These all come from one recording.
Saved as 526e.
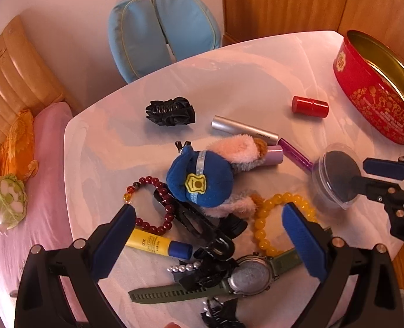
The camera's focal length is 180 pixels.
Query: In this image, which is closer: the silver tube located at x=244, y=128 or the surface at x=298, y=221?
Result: The surface at x=298, y=221.
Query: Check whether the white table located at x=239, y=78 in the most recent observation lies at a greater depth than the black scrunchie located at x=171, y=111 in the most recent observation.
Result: Yes.
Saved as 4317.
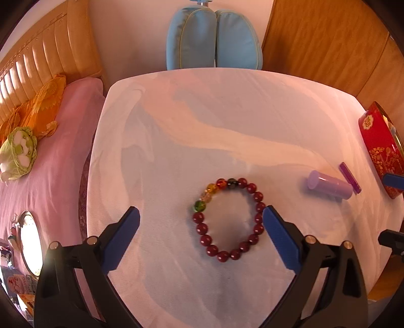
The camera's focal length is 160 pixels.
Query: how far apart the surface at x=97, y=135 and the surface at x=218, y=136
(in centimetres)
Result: Approximately 14.8 centimetres.
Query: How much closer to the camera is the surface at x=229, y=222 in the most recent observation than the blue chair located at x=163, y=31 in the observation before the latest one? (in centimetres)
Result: 41.6 centimetres.
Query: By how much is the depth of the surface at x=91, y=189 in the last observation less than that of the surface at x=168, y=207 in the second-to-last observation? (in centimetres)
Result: 5.5 centimetres.
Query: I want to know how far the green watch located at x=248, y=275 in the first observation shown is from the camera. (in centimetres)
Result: Approximately 14.9 centimetres.
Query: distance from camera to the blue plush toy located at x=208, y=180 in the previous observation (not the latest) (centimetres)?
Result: Approximately 15.8 centimetres.
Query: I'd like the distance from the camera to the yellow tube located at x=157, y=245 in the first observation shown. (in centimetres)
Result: Approximately 17.1 centimetres.
